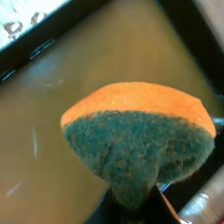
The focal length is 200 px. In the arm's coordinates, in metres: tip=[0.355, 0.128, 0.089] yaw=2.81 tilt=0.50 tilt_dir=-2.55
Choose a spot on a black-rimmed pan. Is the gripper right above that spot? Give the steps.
Black-rimmed pan: at (9, 125)
Where the gripper would land: (99, 141)
Offset right in the picture ≈ -0.073 m
Offset up in the picture ≈ 0.017 m
Picture right, in the arm's axes = (cos(yaw), sin(yaw)) = (cos(2.81), sin(2.81)) = (-0.946, 0.326)
Picture up, in the arm's axes = (-sin(yaw), cos(yaw)) = (-0.326, -0.946)
Move = offset right · picture right + offset up · picture up = -0.073 · (-0.946, 0.326) + 0.017 · (-0.326, -0.946) = (0.064, -0.040) m
New position = tip + move = (0.355, 0.128) + (0.064, -0.040) = (0.419, 0.088) m
Distance to move = √(0.064² + (-0.040)²) = 0.075 m
Lined up (within 0.02 m)? 0.075 ≥ 0.02, so no
